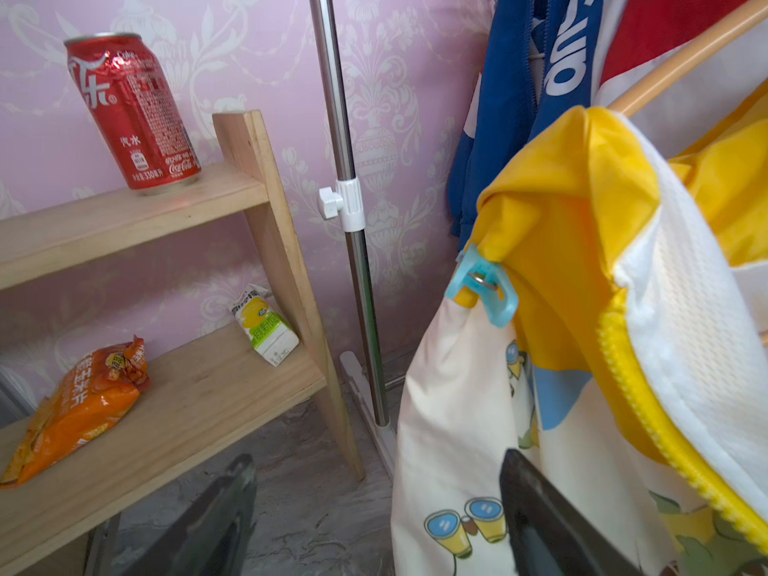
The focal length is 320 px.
Give the distance from the end effector fingertips to the orange snack bag at (99, 389).
Answer:
approximately 39.0 cm
Should the arm shift up or down, in the image from its camera, to be aimed at the red can at (115, 68)?
Answer:
up
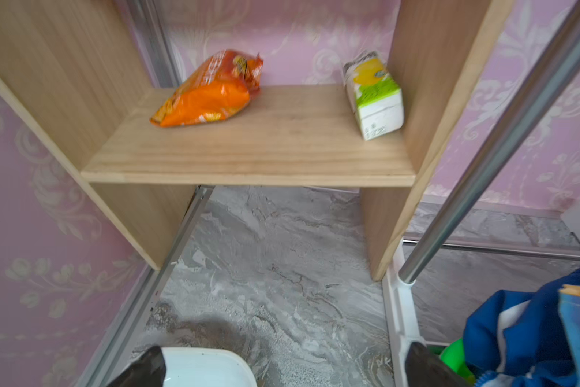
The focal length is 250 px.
Give the distance from the end effector fingertips to the blue garment at (543, 352).
Answer:
approximately 27.0 cm
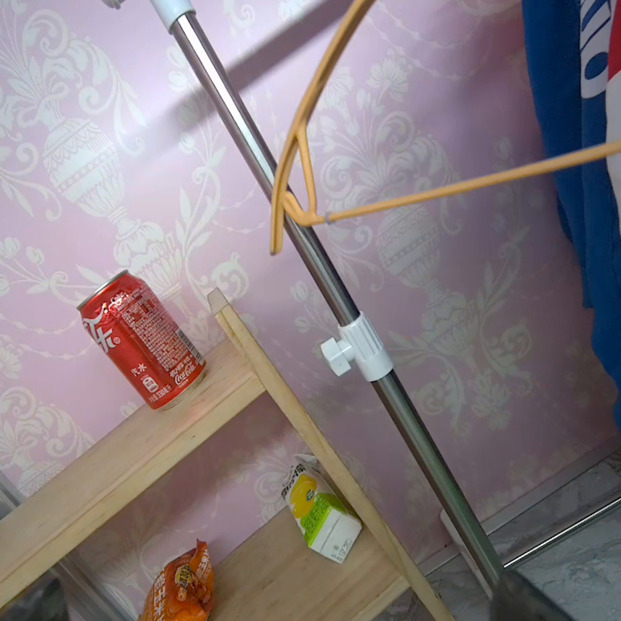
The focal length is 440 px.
Give the distance from the end effector fingertips to the small carton at (330, 527).
Answer:
approximately 34.7 cm
